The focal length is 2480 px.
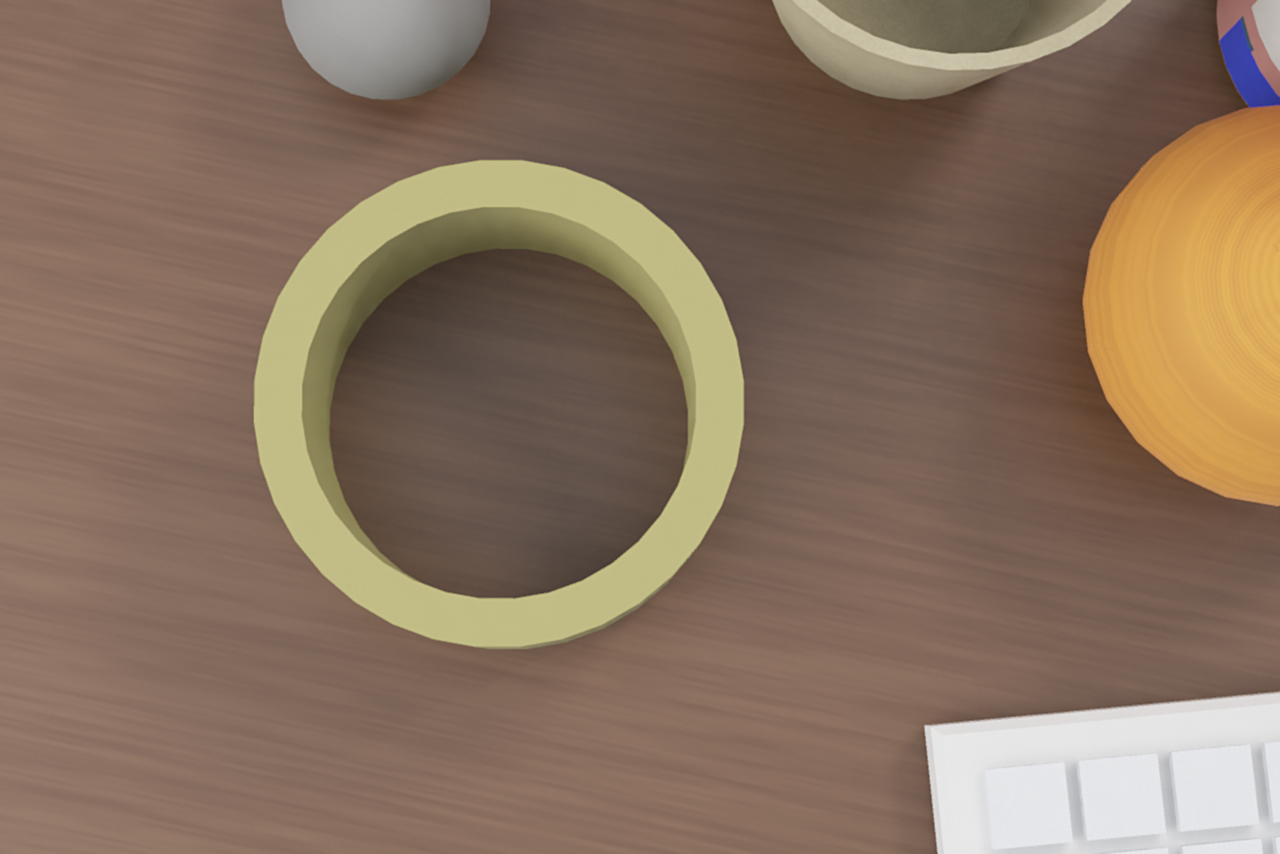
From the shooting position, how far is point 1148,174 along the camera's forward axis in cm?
48.5

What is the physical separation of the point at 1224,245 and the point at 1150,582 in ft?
0.299

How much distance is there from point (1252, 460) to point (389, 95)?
0.614ft

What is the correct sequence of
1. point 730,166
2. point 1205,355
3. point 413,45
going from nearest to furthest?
point 1205,355 → point 413,45 → point 730,166

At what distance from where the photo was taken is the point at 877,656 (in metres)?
0.521

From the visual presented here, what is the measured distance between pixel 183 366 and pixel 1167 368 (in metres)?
0.204

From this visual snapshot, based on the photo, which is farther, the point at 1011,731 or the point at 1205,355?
the point at 1011,731

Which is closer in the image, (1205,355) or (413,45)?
(1205,355)

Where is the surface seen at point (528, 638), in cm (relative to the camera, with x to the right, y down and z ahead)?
(-2.1, 4.0, 47.3)

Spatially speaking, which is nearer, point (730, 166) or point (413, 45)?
point (413, 45)

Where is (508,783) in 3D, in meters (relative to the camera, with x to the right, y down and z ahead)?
(-0.027, 0.074, 0.518)

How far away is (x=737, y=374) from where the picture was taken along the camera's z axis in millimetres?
478

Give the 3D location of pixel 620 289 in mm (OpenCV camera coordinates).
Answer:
(-4, -29, 528)

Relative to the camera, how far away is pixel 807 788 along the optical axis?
519 millimetres

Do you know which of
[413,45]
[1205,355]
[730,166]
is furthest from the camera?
[730,166]

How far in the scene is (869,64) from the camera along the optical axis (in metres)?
0.475

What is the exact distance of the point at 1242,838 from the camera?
505 mm

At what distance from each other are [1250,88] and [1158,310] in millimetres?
79

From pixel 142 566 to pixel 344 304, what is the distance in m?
0.075

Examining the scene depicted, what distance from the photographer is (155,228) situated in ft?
1.733

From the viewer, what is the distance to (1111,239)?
19.04 inches

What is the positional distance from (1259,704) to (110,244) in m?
0.258

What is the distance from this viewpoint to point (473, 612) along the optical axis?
473mm
